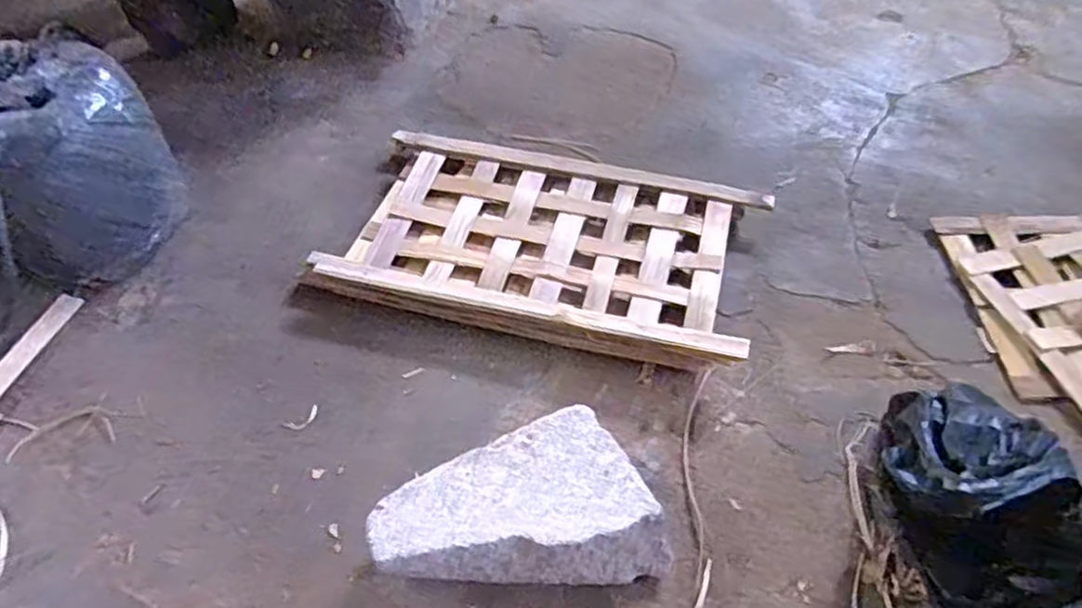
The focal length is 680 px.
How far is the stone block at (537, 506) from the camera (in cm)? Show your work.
Edges: (366, 516), (664, 516)
Physical size ≈ 22.7 cm
Apparent size = 664 − 366 = 298 px
Distance from the camera = focal length × physical size / apparent size = 680 × 22.7 / 298 = 51.8 cm
